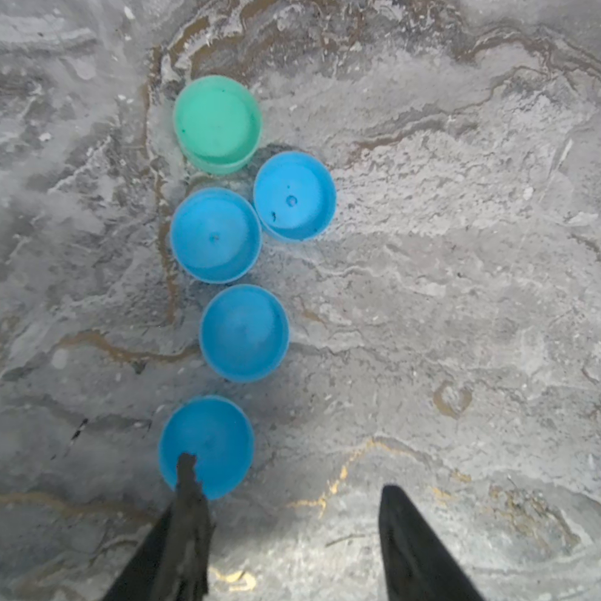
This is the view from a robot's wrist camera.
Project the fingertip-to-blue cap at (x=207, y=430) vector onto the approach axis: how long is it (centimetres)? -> 2 cm.
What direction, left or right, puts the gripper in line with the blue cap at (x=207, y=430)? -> Left.
